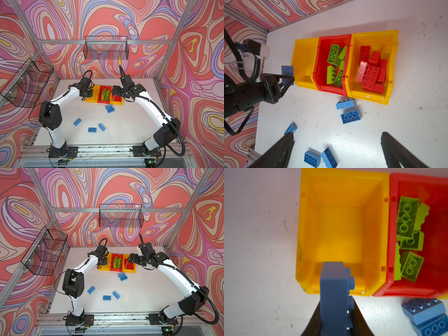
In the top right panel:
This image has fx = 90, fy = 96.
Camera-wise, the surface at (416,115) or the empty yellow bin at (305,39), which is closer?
surface at (416,115)
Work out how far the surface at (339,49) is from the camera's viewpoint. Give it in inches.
13.2
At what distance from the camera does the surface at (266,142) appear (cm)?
53.0
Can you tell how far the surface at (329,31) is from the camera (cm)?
41.5
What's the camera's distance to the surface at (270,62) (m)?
0.588
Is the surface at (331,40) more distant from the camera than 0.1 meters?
yes
